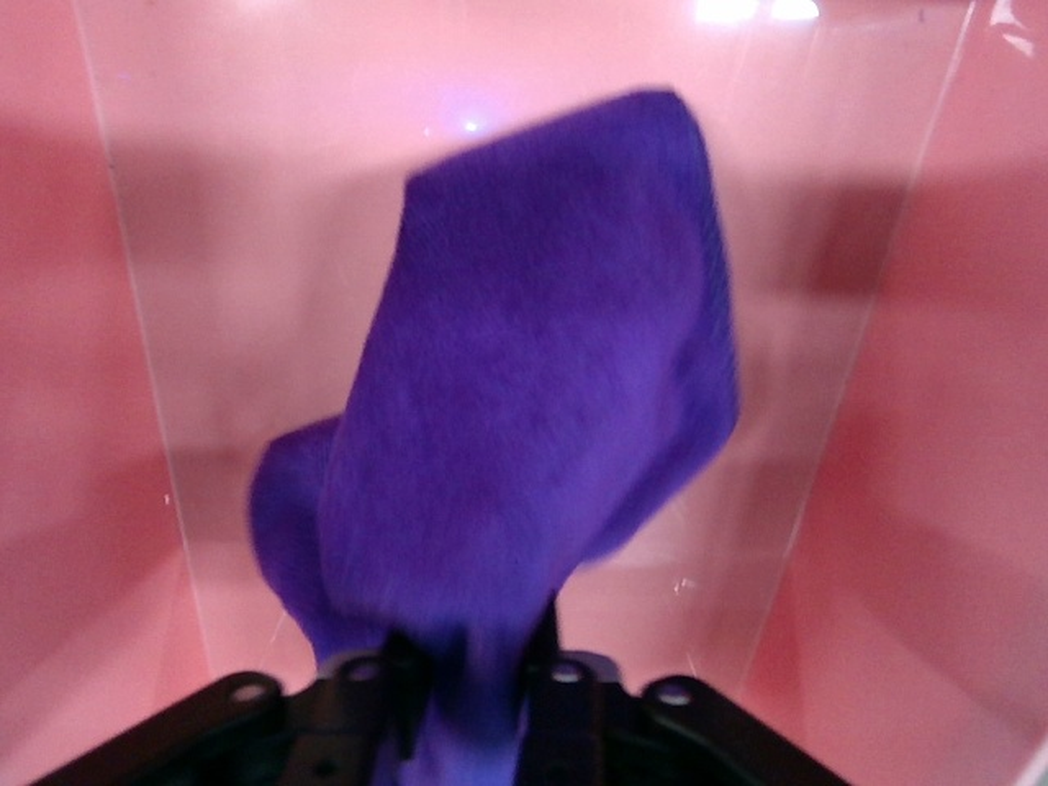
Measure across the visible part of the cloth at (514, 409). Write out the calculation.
True size ≈ 14.2 cm
Endpoints: (400, 629), (677, 98)
Apparent size = √((677 − 400)² + (629 − 98)²) = 599 px
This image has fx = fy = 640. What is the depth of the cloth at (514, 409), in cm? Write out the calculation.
Depth = focal length × true size ÷ apparent size = 640 × 14.2 ÷ 599 = 15.2 cm
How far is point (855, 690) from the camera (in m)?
0.194
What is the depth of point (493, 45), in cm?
15.6
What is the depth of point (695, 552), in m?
0.232
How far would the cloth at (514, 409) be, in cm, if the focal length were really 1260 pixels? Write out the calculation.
Depth = focal length × true size ÷ apparent size = 1260 × 14.2 ÷ 599 = 29.9 cm
